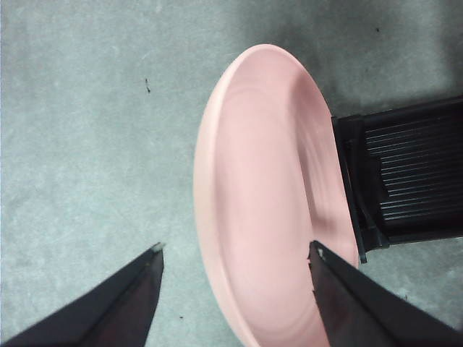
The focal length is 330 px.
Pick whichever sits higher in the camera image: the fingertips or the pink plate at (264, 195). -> The pink plate at (264, 195)
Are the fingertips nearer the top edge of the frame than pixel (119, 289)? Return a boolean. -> True
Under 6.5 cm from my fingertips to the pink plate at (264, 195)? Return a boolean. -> False
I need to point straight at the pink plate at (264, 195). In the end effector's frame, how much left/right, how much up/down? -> Right: 1.8 cm; down: 2.0 cm
